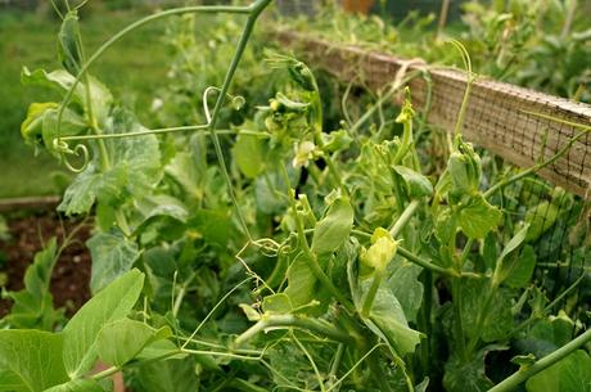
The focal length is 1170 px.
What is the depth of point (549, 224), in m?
0.795
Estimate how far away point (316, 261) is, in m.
0.569
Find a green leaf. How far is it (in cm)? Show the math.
Location: (97, 320)
Endpoints: (66, 369), (136, 270)
Size in the image = sqrt((136 - 66)^2 + (369 - 270)^2) = 121 px
Actual size ≈ 6.0 cm
Depth = focal length * actual size / size in the image = 1170 * 6.0 / 121 = 58.0 cm
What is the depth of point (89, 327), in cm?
57.6
